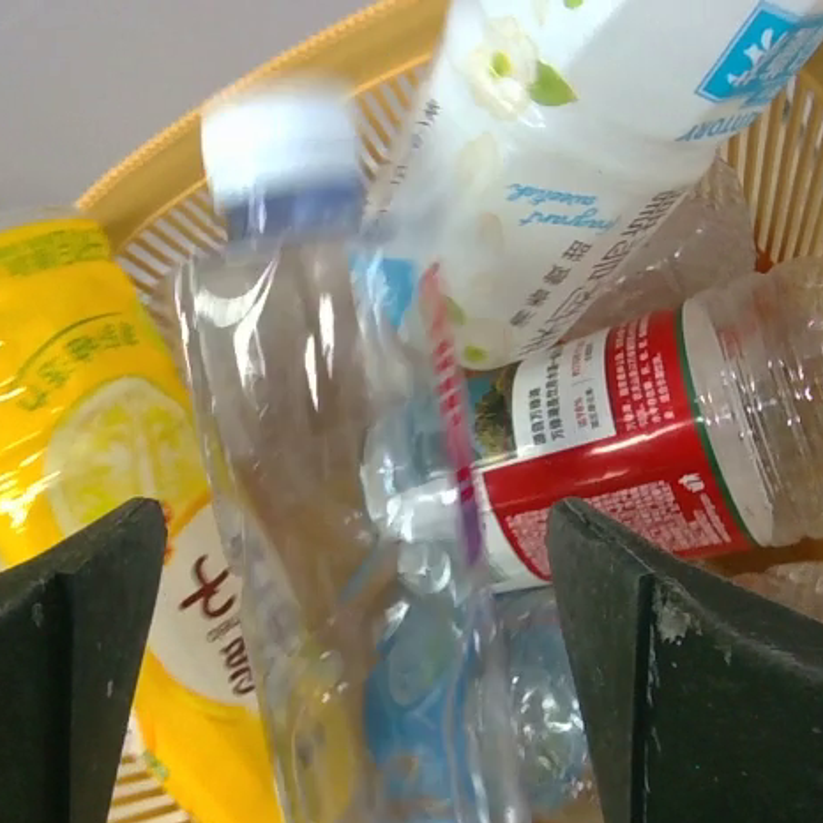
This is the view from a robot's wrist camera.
<question>Is the yellow bottle found on the right side of the jaws from the camera's view?</question>
<answer>No.</answer>
<question>What advance is still needed to bring the fingertips level with the yellow bottle? (in centimetres)</question>
<answer>~4.3 cm.</answer>
